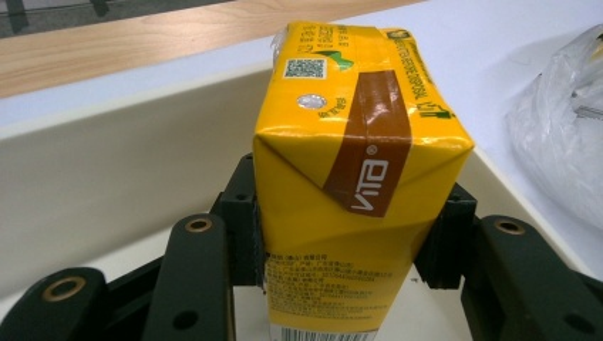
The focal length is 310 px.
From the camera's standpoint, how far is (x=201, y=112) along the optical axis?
0.11 metres

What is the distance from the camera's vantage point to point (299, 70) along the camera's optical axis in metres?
0.08

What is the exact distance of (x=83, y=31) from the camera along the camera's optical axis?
9.51 inches

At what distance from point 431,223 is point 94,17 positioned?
1497 mm

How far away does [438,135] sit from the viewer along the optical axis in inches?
2.39

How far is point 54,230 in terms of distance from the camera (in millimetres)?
121

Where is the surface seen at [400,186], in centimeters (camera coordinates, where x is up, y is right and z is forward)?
(-0.3, 2.1, 6.6)

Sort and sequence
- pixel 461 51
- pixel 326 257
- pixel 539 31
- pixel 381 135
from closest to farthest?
pixel 381 135, pixel 326 257, pixel 461 51, pixel 539 31

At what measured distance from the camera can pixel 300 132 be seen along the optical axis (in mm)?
60

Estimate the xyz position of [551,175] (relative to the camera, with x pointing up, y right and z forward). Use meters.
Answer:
(-0.003, 0.171, 0.210)

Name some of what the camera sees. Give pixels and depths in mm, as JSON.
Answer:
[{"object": "yellow drink carton", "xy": [356, 176], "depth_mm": 65}]

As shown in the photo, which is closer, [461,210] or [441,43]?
[461,210]

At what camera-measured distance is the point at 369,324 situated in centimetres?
10.0

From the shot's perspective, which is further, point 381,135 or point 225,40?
point 225,40

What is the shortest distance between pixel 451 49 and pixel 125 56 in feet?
0.92

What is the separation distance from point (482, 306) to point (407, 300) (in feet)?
0.34

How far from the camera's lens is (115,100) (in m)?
0.10

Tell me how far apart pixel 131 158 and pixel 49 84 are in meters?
0.16
